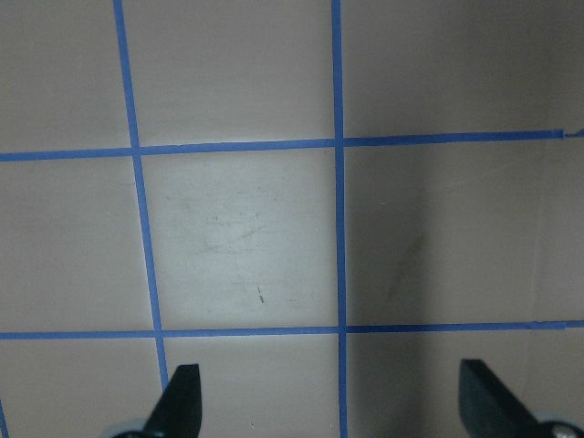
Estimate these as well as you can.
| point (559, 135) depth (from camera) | 48.3 centimetres |
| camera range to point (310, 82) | 47.7 centimetres |
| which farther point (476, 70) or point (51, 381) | Point (51, 381) |
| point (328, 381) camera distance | 56.6 centimetres |
